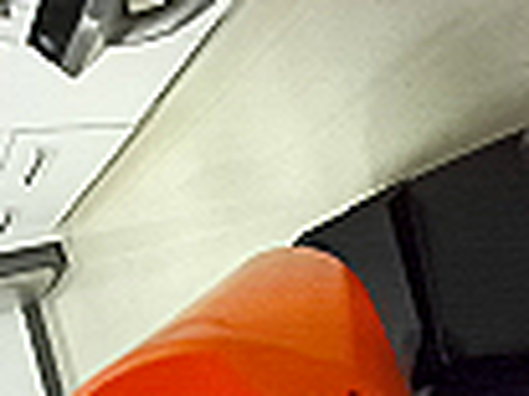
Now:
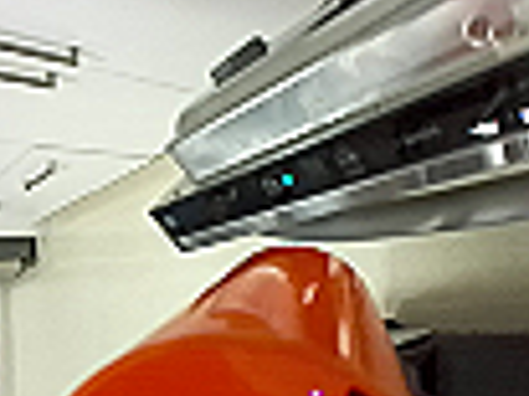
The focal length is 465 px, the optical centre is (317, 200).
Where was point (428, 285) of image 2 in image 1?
[407, 154]
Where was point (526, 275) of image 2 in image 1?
[495, 109]
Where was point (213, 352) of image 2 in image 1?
moved
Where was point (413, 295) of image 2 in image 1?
[395, 170]
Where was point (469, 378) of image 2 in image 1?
[441, 203]
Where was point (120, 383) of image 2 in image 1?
on the gripper
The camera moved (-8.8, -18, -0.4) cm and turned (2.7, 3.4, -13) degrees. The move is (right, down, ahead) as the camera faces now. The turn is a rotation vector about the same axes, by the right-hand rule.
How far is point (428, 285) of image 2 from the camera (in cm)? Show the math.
Match in image 1: (407, 154)
Lens distortion: small
Corrected for the turn = (407, 154) rotated by (-2.7, -3.4, 13) degrees = (384, 194)
Parallax in y = 194 - 285 = -91 px
Pixels from centre = 194 - 200 = -6 px
Depth = (focal length * move down - pixels from centre * move ahead) / parallax = (465 * (-18) - (-6) * (-0.4)) / (-91) = (-8370 - 2.4) / (-91) = -8372.4 / (-91) = 92.0 cm
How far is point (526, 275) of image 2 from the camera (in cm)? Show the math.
Match in image 1: (495, 109)
Lens distortion: small
Corrected for the turn = (495, 109) rotated by (-2.7, -3.4, 13) degrees = (476, 171)
Parallax in y = 171 - 275 = -104 px
Pixels from centre = 171 - 200 = -29 px
Depth = (focal length * move down - pixels from centre * move ahead) / parallax = (465 * (-18) - (-29) * (-0.4)) / (-104) = (-8370 - 11.6) / (-104) = -8381.6 / (-104) = 80.6 cm
